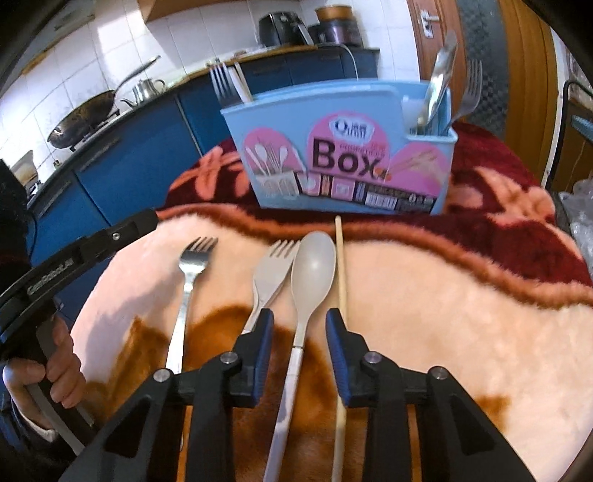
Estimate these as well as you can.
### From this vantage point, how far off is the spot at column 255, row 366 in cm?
About 7.7cm.

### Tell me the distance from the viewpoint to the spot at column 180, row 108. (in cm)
About 52.0cm.

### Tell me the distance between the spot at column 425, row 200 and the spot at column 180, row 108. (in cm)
About 71.8cm.

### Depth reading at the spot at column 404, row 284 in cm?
About 13.3cm.

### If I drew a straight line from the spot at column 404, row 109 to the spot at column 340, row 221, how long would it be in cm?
About 12.3cm.

